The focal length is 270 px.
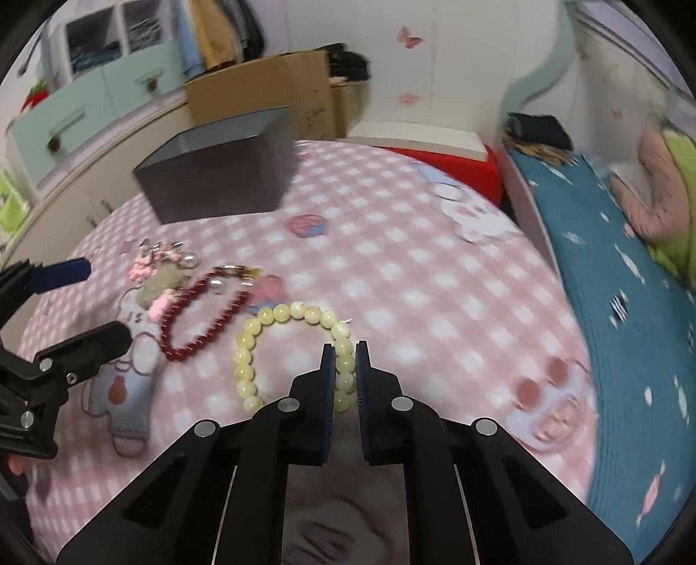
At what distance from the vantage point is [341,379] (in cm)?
12.1

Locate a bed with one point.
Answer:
(617, 278)

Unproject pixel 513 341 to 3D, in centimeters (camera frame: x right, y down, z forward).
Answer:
(9.3, 2.9, 12.5)

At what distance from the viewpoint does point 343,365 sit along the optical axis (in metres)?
0.127

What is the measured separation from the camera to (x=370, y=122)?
4.049 feet

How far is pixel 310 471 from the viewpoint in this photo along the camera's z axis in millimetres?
97

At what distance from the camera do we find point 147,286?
163mm

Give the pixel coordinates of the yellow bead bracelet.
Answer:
(278, 347)

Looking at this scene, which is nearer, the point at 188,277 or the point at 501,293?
the point at 501,293

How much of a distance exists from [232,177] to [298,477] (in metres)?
0.205

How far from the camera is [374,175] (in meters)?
0.237

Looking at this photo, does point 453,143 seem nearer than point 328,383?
No

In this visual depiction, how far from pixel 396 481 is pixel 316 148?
12.75 inches

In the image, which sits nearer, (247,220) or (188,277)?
(188,277)

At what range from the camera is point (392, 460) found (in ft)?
0.214

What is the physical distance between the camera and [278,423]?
69 millimetres

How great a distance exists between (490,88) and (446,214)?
1.364 meters

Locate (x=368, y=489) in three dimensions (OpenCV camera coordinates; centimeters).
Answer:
(1.1, 8.4, 9.0)

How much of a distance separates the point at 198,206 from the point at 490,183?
1207 millimetres
